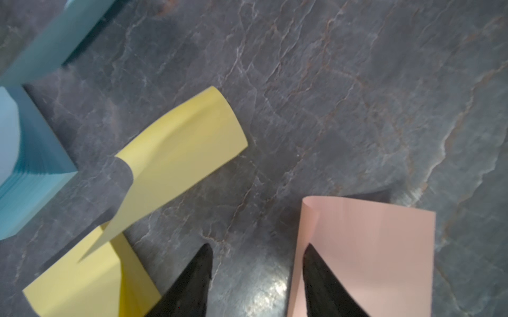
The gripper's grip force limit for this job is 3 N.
Q: The spot located at (178, 153) within 30 mm of the fingers' ends?
A: No
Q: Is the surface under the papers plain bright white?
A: No, the surface is dark grey with lighter vein-like lines.
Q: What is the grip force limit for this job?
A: The grip force limit is 3 N.
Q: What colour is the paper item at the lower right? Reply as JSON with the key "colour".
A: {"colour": "pink"}
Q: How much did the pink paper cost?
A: Can't tell from a photo.
